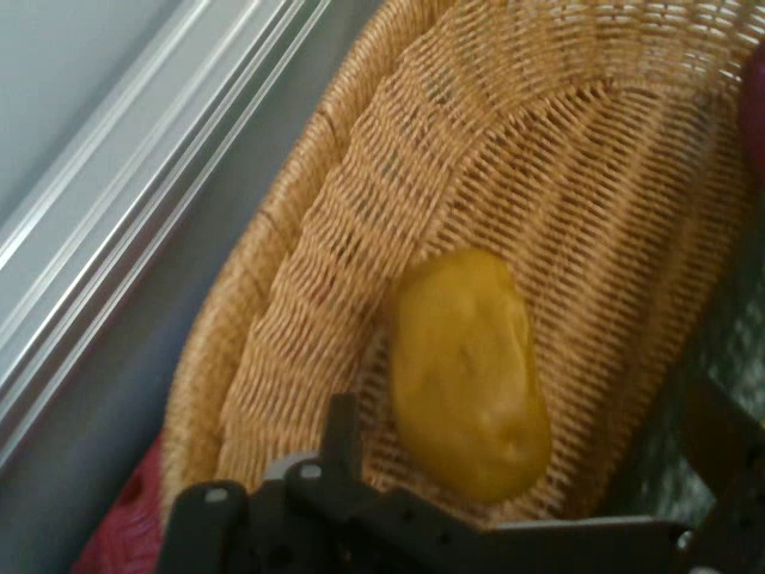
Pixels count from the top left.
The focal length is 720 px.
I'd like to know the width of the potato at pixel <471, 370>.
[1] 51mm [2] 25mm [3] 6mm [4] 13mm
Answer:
[1]
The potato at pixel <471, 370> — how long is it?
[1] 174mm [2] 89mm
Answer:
[2]
